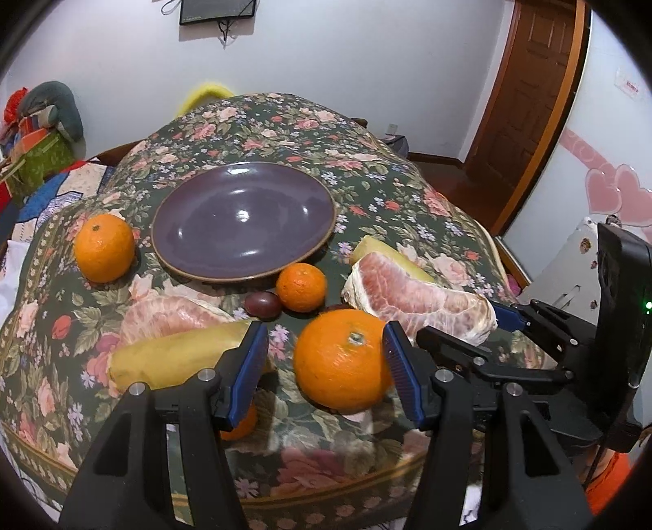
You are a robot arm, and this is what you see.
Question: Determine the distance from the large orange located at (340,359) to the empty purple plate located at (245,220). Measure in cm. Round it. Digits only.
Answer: 18

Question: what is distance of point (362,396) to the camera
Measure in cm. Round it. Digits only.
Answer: 12

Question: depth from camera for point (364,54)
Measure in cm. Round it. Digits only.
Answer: 113

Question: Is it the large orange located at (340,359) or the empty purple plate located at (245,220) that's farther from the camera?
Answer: empty purple plate

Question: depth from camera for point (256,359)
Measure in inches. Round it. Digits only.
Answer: 4

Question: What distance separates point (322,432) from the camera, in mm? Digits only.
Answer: 120

